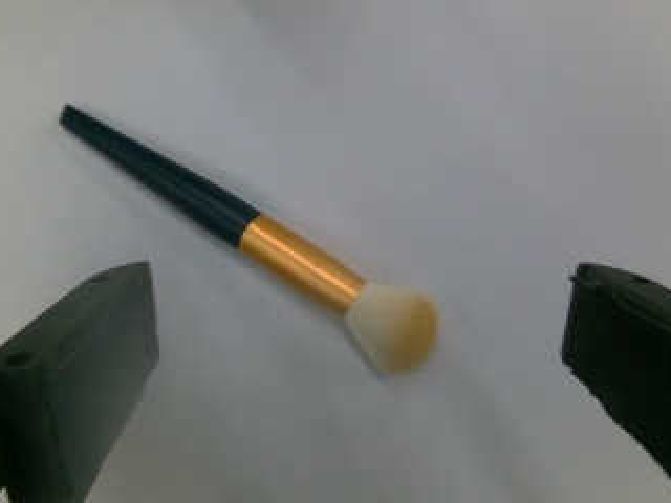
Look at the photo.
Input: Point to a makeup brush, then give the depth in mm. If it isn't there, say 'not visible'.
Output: (252, 242), 163 millimeters
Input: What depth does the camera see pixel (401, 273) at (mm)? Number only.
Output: 177
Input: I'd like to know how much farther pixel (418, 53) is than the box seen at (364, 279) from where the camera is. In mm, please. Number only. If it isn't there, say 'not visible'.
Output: not visible
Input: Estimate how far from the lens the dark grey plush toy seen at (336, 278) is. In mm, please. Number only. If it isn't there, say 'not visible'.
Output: not visible
